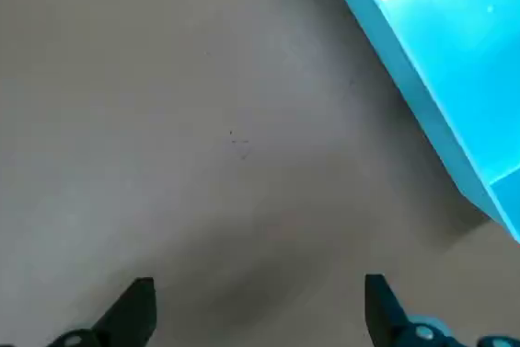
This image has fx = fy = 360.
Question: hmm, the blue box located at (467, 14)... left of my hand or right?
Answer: Confirmed: right.

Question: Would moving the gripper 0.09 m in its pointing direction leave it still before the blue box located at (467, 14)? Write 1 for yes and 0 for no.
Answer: 1

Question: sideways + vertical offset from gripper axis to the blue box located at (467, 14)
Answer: The gripper should go 0.184 m right and 0.166 m up.

